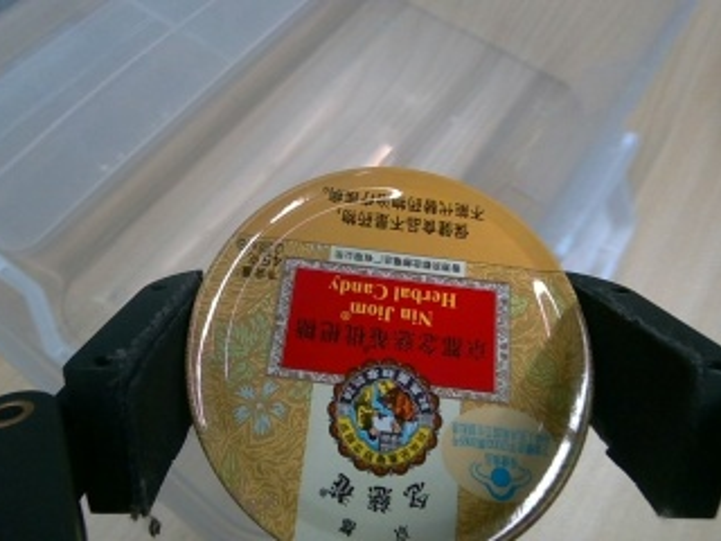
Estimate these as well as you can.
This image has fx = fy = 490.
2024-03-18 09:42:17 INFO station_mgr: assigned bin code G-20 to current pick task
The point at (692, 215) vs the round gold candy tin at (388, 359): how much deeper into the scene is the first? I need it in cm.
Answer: 21.9 centimetres
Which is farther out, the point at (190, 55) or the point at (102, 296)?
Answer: the point at (190, 55)
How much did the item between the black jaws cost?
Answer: I can't tell its price from the photo.
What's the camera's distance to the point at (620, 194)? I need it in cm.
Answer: 21.5 centimetres
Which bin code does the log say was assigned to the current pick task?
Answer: The log says the assigned bin code was G-20.
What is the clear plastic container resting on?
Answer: A light wood-look surface
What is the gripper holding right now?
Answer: A round gold candy tin
